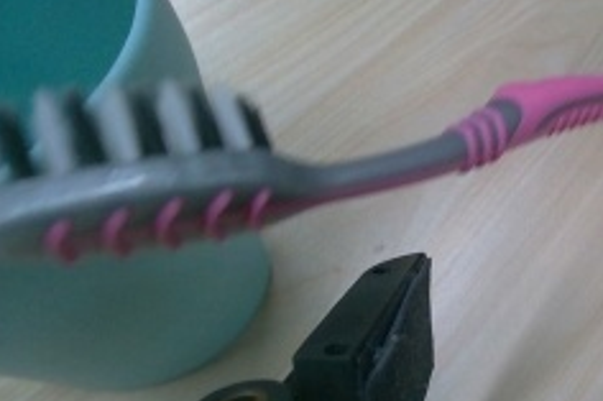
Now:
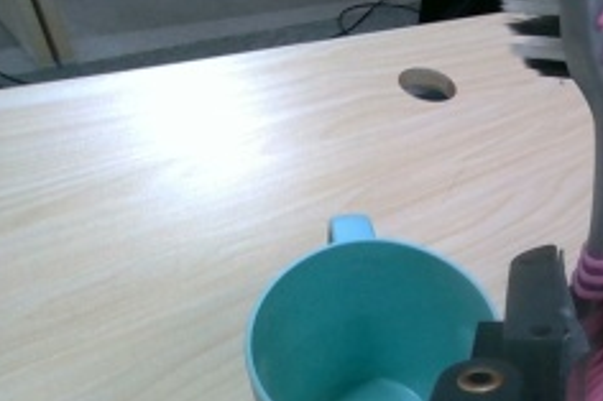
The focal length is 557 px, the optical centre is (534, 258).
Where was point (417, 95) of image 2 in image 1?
out of view
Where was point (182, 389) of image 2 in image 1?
out of view
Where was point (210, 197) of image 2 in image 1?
out of view
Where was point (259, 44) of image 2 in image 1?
out of view
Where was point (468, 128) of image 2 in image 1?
out of view
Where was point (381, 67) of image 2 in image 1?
out of view
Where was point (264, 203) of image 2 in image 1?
out of view
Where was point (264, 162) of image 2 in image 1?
out of view
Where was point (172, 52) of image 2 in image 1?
out of view
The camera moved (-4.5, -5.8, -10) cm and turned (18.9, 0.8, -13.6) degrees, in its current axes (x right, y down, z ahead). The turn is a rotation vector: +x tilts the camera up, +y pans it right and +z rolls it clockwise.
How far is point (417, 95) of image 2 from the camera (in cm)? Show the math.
Same point in image 1: out of view, so can't triangulate
Depth by eye ≈ 45.9 cm
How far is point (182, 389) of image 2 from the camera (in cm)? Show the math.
Same point in image 1: out of view, so can't triangulate
Depth by eye ≈ 25.6 cm
